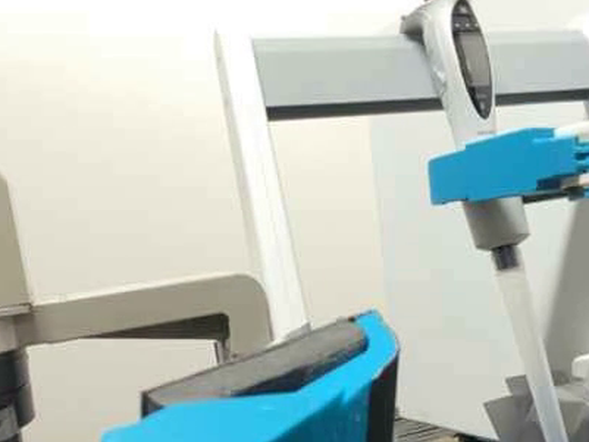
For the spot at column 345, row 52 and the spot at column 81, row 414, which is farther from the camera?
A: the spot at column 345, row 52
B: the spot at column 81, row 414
B
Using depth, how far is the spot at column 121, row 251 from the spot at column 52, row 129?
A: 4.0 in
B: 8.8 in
B
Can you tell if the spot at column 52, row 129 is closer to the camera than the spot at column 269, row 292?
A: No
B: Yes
A
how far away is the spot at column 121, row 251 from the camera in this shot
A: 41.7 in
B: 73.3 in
A
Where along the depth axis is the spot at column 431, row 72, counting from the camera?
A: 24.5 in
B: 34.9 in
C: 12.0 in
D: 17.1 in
D
